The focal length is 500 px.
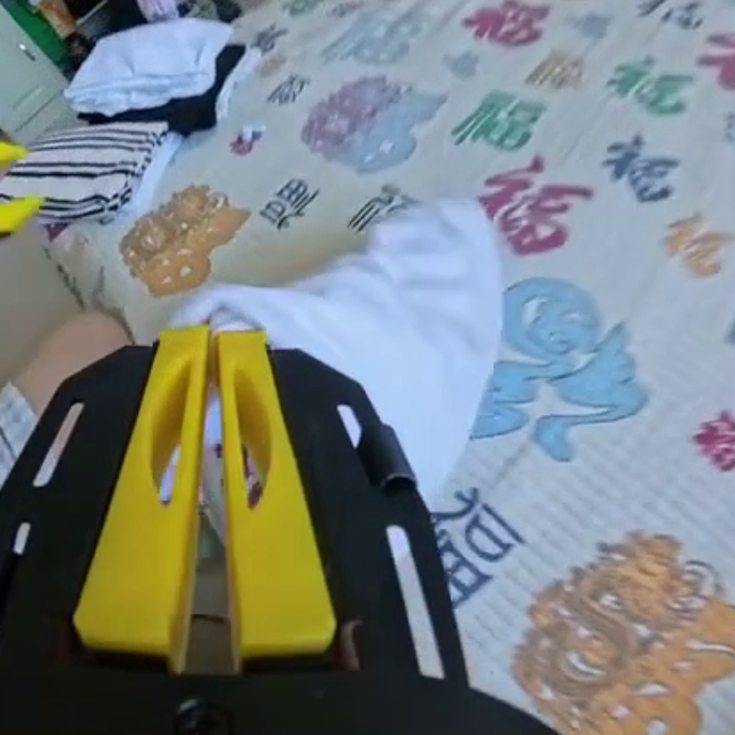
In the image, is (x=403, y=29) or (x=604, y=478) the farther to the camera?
(x=403, y=29)

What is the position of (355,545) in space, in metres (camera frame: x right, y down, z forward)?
(-0.001, 0.027, 0.073)

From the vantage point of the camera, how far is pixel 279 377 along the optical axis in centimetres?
10.1

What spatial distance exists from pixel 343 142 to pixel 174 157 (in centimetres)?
26.2

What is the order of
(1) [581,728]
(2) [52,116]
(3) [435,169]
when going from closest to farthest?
(1) [581,728] < (3) [435,169] < (2) [52,116]

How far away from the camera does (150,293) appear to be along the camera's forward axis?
1.741 ft

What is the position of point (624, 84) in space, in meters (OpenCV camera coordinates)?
(0.305, -0.298, 0.484)

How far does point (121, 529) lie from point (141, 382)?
1.40 inches

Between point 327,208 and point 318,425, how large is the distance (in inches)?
18.22

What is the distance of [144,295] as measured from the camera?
0.532 m

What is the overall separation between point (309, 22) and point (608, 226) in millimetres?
584

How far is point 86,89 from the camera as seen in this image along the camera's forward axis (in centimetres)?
59.2

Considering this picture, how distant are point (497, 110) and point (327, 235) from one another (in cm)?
24.0

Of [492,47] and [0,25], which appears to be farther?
[0,25]

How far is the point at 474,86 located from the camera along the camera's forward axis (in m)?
0.541

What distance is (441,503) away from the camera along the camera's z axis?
370 millimetres

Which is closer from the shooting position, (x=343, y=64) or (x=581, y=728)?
(x=581, y=728)

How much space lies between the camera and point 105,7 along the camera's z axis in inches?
70.35

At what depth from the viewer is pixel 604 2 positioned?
556 mm

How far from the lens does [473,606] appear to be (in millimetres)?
336

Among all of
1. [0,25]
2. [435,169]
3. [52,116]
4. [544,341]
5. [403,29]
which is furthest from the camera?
[52,116]

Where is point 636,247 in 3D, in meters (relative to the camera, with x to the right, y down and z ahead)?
(0.240, -0.098, 0.411)

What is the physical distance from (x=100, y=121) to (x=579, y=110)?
67.2 centimetres
